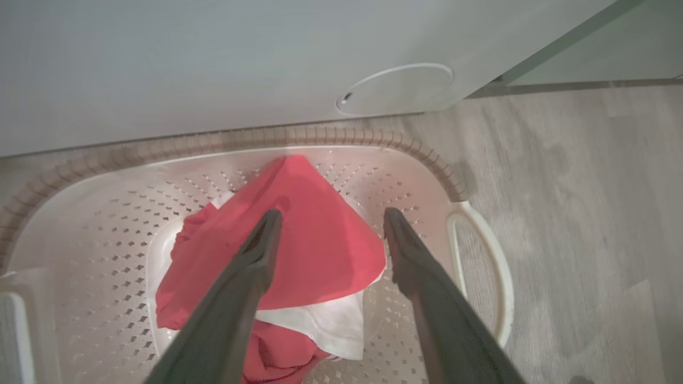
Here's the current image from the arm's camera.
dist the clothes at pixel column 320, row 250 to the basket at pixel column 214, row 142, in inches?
About 4.4 in, straight-line.
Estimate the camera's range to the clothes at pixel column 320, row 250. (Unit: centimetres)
Its depth is about 20.7 cm.
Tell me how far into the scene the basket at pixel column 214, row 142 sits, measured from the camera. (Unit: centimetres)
Close to 18.7 cm.
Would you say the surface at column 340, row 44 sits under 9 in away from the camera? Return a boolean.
true
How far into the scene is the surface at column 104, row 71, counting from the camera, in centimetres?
It's roughly 14.3 cm from the lens.
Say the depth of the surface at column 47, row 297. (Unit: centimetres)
The camera is 16.3 cm from the surface at column 47, row 297.
